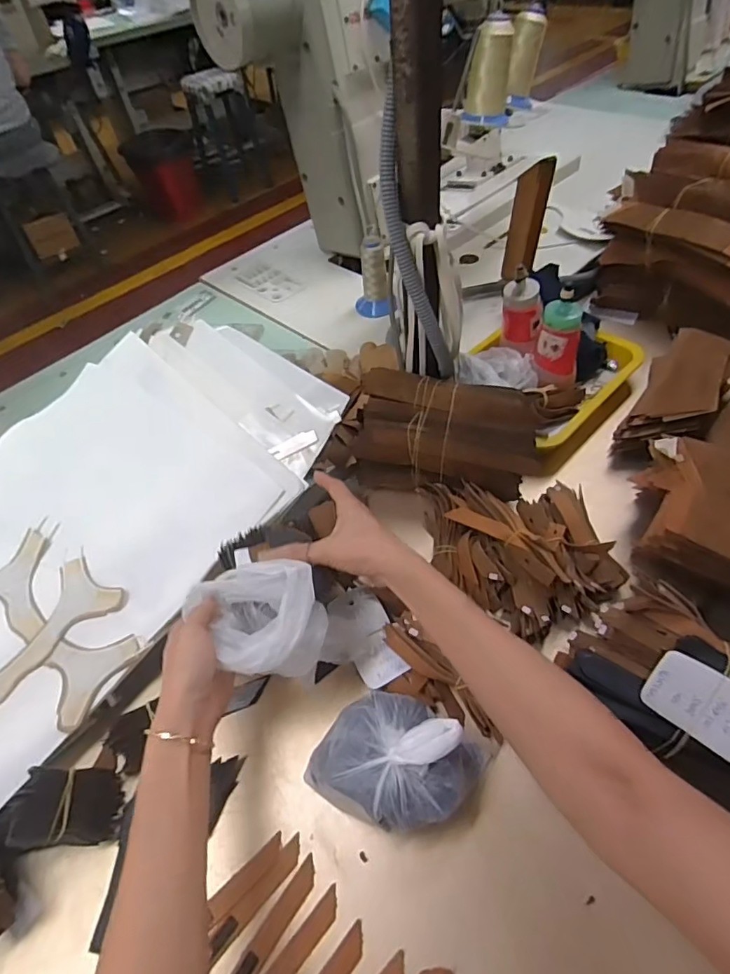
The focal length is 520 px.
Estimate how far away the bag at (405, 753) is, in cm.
43.1
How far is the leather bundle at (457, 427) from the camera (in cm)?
60.6
